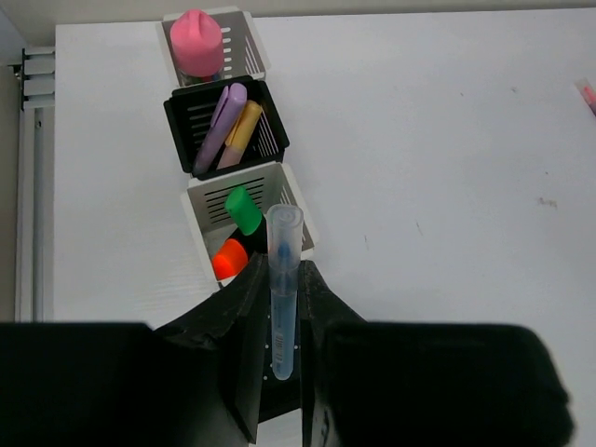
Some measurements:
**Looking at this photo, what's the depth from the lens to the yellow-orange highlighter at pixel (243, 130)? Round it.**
13 inches

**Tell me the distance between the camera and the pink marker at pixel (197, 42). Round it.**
11 inches

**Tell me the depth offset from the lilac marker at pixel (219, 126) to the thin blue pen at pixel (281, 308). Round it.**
-7 inches

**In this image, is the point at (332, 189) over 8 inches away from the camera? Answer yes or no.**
yes

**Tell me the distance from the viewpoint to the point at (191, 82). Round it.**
13 inches

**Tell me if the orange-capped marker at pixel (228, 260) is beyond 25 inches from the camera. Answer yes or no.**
no

